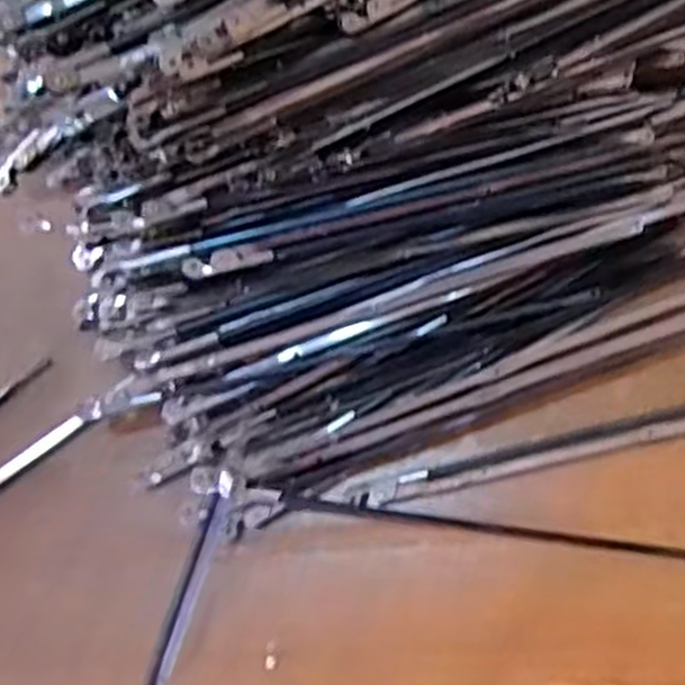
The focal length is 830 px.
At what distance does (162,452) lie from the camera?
30.6cm

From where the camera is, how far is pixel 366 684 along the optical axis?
0.930 ft

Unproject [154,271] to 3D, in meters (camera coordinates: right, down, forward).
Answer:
(-0.058, -0.025, 0.287)

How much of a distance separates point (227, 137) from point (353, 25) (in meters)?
0.05

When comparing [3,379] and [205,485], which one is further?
[3,379]

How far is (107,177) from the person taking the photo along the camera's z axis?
273 millimetres

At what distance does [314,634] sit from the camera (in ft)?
0.95

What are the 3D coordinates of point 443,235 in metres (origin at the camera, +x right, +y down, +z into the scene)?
(0.034, -0.036, 0.280)

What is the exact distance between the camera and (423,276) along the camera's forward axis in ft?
0.94

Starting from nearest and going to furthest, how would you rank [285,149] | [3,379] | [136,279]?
[285,149], [136,279], [3,379]

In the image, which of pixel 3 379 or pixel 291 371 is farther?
pixel 3 379

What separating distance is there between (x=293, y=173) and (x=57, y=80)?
70 mm

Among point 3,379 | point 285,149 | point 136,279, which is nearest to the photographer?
point 285,149

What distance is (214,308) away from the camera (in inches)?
11.78

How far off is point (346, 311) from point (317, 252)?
23mm

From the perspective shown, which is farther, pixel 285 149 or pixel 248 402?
pixel 248 402

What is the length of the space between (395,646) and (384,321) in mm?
98

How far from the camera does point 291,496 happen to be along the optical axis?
0.964 feet

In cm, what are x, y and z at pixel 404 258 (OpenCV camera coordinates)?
(2.1, -2.9, 28.3)

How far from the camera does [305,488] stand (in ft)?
0.96

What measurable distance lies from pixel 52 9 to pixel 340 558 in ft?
0.62

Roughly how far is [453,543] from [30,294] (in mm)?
174

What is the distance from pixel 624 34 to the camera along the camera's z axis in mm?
256
